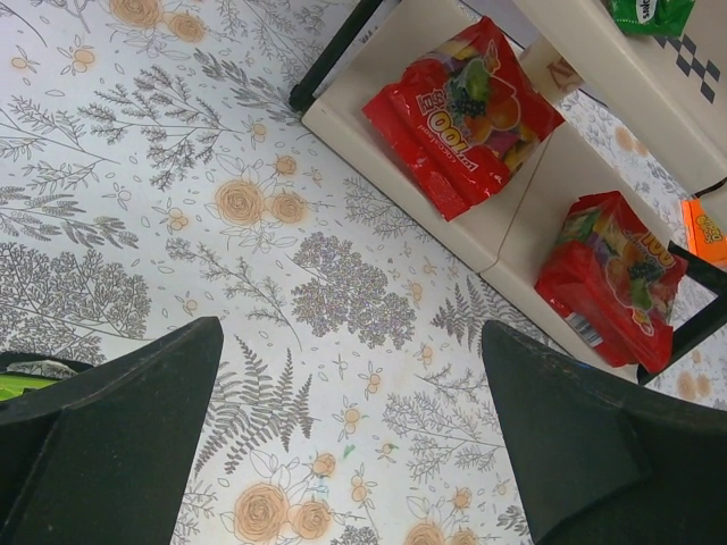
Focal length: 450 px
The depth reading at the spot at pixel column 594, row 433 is 81 mm.
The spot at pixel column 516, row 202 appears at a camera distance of 471 mm.
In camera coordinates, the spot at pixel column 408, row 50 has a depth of 448 mm.
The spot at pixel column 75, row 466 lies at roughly 74 mm from the camera.
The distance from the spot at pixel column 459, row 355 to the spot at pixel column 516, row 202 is 175 mm.
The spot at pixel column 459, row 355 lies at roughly 428 mm from the camera.
